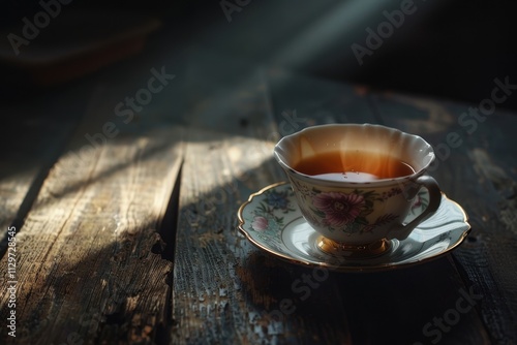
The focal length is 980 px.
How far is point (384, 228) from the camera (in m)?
0.598
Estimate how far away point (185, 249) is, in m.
0.627
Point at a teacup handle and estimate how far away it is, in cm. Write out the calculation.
Position in the image: (424, 214)
Edges: (399, 239), (436, 182)
Apparent size = sqrt((436 - 399)^2 + (239 - 182)^2) = 68 px
True size: about 4.1 cm
Distance from the camera = focal length * true size / apparent size = 980 * 4.1 / 68 = 59.1 cm
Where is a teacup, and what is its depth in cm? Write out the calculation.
Position in the image: (357, 184)
Edges: (274, 155), (435, 209)
Apparent size = sqrt((435 - 274)^2 + (209 - 155)^2) = 170 px
True size: about 10.6 cm
Distance from the camera = focal length * true size / apparent size = 980 * 10.6 / 170 = 61.1 cm
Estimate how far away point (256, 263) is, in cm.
60.9
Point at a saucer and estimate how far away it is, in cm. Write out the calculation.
Position in the image: (302, 240)
Edges: (240, 225), (461, 240)
Apparent size = sqrt((461 - 240)^2 + (240 - 225)^2) = 222 px
True size: about 14.2 cm
Distance from the camera = focal length * true size / apparent size = 980 * 14.2 / 222 = 62.7 cm
